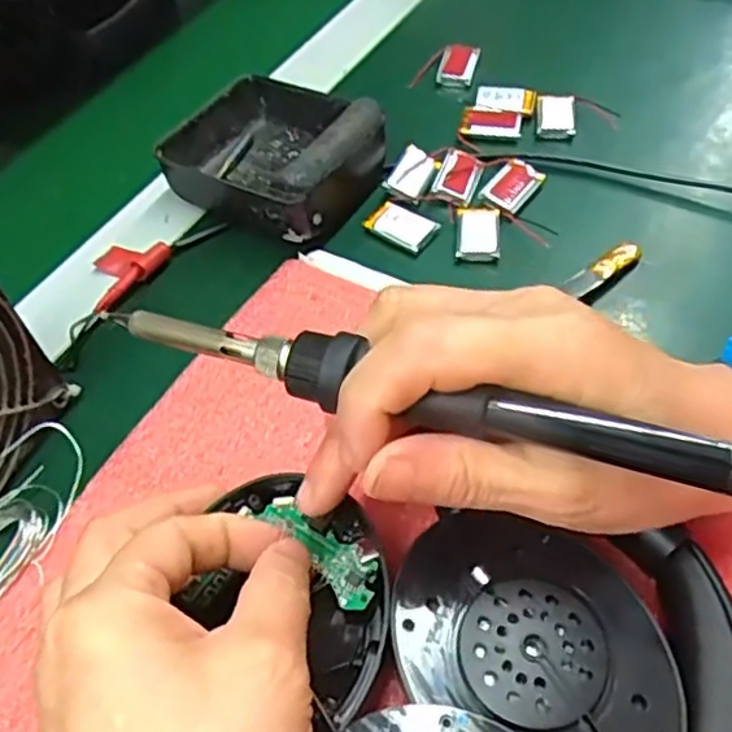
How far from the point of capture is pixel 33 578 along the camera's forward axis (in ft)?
0.881

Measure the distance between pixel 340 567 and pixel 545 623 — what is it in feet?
0.216

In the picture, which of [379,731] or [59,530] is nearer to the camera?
[379,731]

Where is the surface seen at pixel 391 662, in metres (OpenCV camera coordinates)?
(0.007, 0.084, 0.216)

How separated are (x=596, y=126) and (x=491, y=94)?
5.9 centimetres

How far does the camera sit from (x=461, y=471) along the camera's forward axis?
0.647 feet

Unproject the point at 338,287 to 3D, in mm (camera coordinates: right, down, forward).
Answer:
(-12, -35, 338)

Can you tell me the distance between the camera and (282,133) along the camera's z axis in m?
0.414

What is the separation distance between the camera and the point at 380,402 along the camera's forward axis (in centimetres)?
19.1

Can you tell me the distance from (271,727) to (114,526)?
0.292 ft

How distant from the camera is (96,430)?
32.4 centimetres

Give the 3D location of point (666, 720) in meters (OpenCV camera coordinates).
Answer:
(0.081, 0.096, 0.207)

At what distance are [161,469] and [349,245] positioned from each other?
13.8cm

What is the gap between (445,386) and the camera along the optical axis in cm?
19.2

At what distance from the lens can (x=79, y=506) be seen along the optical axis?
283 millimetres

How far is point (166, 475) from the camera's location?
0.289 m

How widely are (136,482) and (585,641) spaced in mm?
168

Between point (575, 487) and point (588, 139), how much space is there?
0.248 m

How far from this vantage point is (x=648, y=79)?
41.5 cm

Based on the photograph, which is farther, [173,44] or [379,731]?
[173,44]

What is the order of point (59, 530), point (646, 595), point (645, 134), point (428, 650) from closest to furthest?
1. point (428, 650)
2. point (646, 595)
3. point (59, 530)
4. point (645, 134)

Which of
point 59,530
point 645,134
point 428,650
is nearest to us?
point 428,650

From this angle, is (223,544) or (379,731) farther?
(223,544)
